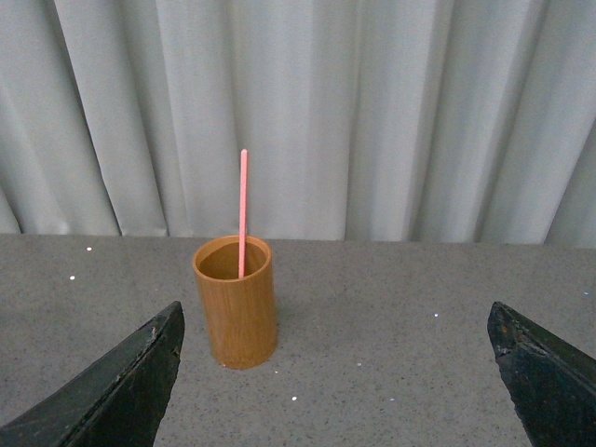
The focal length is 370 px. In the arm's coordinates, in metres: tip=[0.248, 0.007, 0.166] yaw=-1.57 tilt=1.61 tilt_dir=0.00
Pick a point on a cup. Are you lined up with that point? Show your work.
Cup: pixel (238, 304)
Where the gripper would land if it went straight down: below the image
Gap right in the image ≈ -0.072 m
Gap up in the image ≈ 0.210 m
Image right, in the arm's axes = (cos(yaw), sin(yaw)) = (cos(-1.57), sin(-1.57)) = (0.001, -1.000)
Image up, in the arm's axes = (-sin(yaw), cos(yaw)) = (1.000, 0.001)
Move = gap right × image right + gap up × image up = -0.072 × (0.001, -1.000) + 0.210 × (1.000, 0.001) = (0.210, 0.072) m
New position = tip + move = (0.248, 0.007) + (0.210, 0.072) = (0.458, 0.079) m
Length of the move = √(0.210² + 0.072²) = 0.222 m
Lined up (within 0.02 m)? 0.222 ≥ 0.02, so no
